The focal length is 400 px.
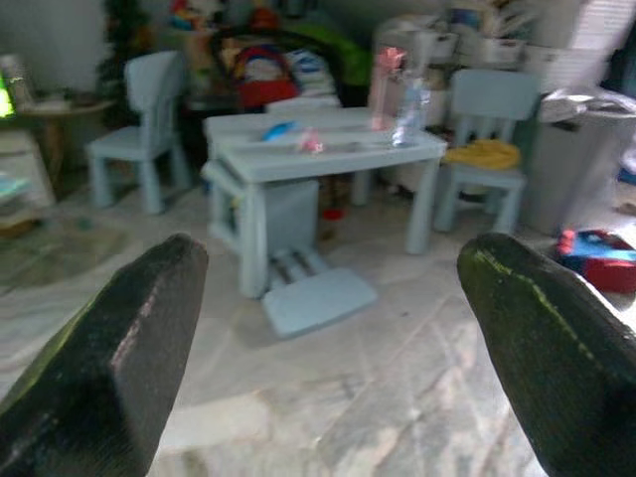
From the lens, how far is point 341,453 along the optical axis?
89.4 centimetres

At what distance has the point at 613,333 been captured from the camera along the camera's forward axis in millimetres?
61

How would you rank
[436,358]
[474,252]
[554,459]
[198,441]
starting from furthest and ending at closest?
[436,358] → [198,441] → [474,252] → [554,459]

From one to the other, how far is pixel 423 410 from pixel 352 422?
185 mm

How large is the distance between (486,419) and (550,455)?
3.527 feet

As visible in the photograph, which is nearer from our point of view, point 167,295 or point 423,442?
point 167,295

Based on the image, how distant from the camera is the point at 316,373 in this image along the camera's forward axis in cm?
106.4

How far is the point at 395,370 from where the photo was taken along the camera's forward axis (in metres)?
1.090

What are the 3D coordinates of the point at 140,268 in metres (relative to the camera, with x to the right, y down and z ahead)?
(-0.034, 0.007, 0.077)

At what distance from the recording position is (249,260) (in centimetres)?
122.9

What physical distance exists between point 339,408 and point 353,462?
0.129m

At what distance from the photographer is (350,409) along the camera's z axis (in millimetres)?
983

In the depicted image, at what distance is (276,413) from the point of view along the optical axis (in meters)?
0.961

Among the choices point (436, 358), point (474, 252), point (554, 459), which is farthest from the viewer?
point (436, 358)

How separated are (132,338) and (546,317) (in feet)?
0.222

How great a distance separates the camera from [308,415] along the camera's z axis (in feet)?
3.155

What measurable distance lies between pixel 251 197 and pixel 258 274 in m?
0.260

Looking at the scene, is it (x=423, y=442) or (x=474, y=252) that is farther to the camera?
(x=423, y=442)

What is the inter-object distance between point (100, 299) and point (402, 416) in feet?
3.392

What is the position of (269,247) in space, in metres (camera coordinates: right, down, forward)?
(-0.168, 0.047, 1.406)

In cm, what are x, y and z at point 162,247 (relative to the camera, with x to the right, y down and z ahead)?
(-3.4, 0.3, 8.8)

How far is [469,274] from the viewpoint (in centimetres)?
9.7
